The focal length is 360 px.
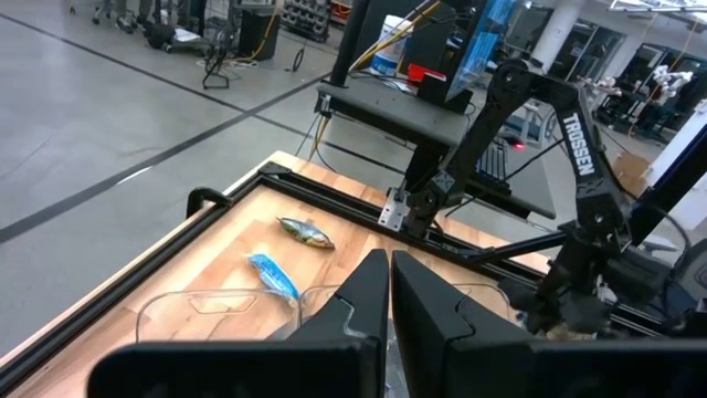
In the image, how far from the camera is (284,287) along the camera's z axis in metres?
0.559

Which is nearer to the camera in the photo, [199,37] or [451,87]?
[451,87]

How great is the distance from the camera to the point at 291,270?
0.625 m

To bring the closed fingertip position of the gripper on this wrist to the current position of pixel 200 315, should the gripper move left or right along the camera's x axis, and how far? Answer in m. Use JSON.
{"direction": "left", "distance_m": 0.231}

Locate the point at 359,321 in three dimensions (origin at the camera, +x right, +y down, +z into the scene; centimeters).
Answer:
(0.1, 2.1, 6.4)

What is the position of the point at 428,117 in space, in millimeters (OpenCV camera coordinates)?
(220, -260, 1101)

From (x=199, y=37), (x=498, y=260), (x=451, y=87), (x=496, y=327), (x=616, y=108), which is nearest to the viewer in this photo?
(x=496, y=327)

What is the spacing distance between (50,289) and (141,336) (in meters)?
1.279

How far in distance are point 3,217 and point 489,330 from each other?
218.2 centimetres

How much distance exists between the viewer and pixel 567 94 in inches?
20.55

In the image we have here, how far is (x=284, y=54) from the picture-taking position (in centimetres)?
476.6

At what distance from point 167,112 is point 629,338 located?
3008mm

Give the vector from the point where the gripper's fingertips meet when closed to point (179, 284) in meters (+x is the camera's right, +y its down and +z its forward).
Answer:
(-0.276, 0.104, 0.423)

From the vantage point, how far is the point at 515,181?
1.061 meters

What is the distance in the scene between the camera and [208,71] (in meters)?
3.509

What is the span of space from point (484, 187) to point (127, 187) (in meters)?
1.859

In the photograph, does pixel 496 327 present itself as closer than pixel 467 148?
Yes

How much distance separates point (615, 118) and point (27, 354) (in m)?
5.822

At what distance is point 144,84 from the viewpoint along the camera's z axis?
3000mm

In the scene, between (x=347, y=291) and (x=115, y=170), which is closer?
(x=347, y=291)

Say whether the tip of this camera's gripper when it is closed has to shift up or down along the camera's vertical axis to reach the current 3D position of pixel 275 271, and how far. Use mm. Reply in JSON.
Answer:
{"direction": "down", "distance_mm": 92}

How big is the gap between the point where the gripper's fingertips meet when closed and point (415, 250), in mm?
681

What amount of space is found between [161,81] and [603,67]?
16.392 ft

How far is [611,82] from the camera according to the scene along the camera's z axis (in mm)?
4416

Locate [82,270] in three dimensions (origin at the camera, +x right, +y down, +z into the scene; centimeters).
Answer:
(-112.8, 27.9, 145.3)

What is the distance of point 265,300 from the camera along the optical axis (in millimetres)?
556

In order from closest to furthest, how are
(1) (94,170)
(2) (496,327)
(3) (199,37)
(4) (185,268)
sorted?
(2) (496,327) < (4) (185,268) < (1) (94,170) < (3) (199,37)
